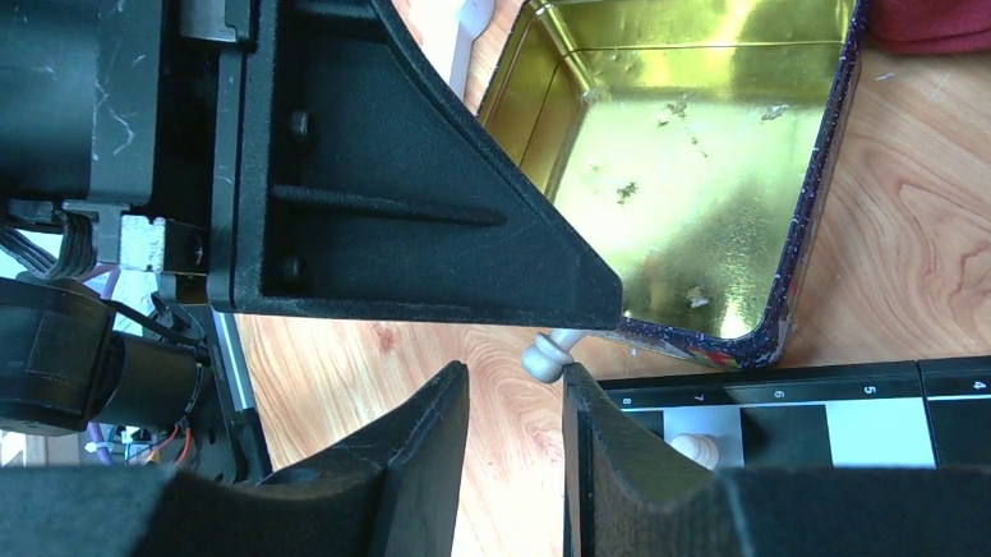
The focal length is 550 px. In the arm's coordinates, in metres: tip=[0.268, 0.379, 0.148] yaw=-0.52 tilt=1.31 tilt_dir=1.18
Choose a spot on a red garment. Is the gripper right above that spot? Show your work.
Red garment: pixel (918, 26)
Where the gripper would land: (514, 375)
Error right in the image ≈ 0.141 m
Error up in the image ≈ 0.156 m
Image right, in the arm's axes = (cos(yaw), sin(yaw)) = (cos(-0.52), sin(-0.52)) = (0.868, -0.497)
Image up, in the arm's axes = (-sin(yaw), cos(yaw)) = (0.497, 0.868)
Move = error right × image right + error up × image up = 0.141 × (0.868, -0.497) + 0.156 × (0.497, 0.868) = (0.200, 0.065) m
Target = tip + move = (0.268, 0.379) + (0.200, 0.065) = (0.468, 0.444) m
Length of the move = √(0.200² + 0.065²) = 0.210 m
Lined up (within 0.02 m)? 0.210 ≥ 0.02, so no
